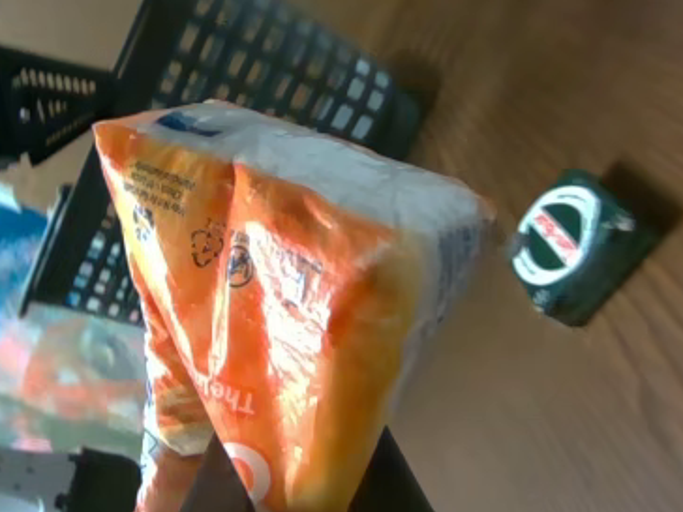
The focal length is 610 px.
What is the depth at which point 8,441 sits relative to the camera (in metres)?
1.238

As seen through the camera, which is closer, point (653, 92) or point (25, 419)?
point (653, 92)

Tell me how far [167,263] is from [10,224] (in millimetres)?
1104

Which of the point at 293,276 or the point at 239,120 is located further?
the point at 239,120

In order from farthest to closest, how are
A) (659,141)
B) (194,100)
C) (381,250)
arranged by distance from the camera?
(194,100) > (659,141) > (381,250)

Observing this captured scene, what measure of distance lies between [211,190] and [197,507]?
0.123ft

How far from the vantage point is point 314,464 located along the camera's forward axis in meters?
0.070

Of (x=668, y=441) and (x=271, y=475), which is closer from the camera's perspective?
(x=271, y=475)

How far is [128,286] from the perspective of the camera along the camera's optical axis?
60.7cm

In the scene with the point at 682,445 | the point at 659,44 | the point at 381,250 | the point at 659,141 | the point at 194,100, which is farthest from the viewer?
the point at 194,100

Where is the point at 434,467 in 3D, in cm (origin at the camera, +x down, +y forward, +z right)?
(12.8, 38.0, 5.5)

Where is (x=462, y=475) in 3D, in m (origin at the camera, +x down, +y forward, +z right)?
(0.124, 0.356, 0.067)

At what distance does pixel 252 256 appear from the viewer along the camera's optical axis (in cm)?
7.3

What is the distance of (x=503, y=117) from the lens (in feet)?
1.541

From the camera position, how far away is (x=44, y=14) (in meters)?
0.836

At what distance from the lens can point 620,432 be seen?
278 mm

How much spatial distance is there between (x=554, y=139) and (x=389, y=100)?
0.725 ft

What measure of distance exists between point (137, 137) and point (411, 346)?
0.047 m

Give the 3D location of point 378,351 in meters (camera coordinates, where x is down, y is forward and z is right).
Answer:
(0.010, 0.068, 0.004)

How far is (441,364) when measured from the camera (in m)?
0.417

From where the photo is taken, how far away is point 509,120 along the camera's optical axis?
1.515ft

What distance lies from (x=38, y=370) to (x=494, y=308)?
106.7 centimetres

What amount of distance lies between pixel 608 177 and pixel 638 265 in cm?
6.3
